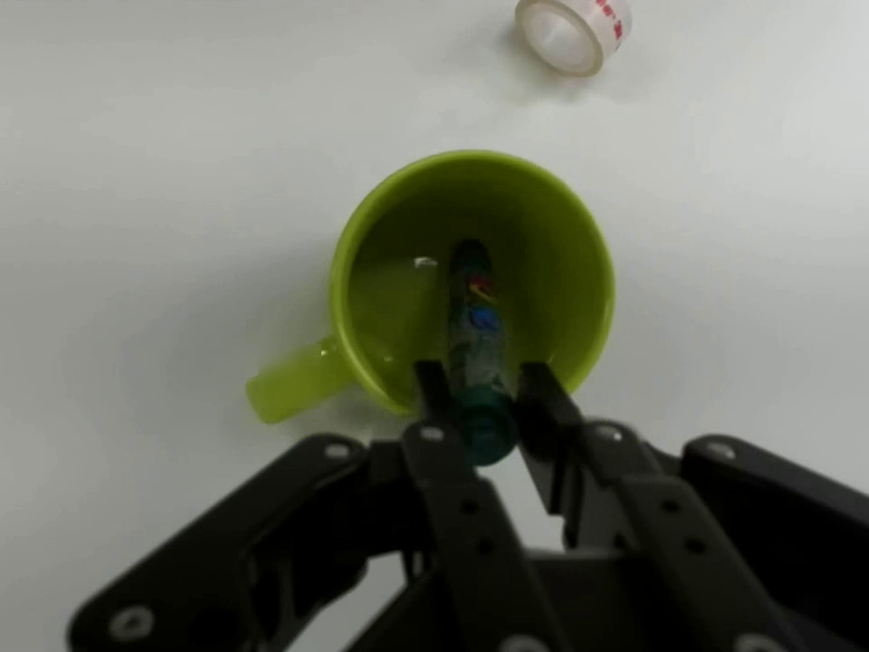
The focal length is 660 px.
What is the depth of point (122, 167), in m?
0.279
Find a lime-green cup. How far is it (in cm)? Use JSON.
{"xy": [464, 196], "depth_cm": 24.0}
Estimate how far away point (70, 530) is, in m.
0.278
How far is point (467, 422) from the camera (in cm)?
16.6
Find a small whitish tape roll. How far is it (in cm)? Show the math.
Location: (577, 30)
Endpoints: (525, 38), (625, 38)
Size in pixels = 625 - 525 = 100 px
Physical size ~ 4.0 cm
Distance from the camera = focal length * physical size / size in pixels = 660 * 4.0 / 100 = 26.4 cm
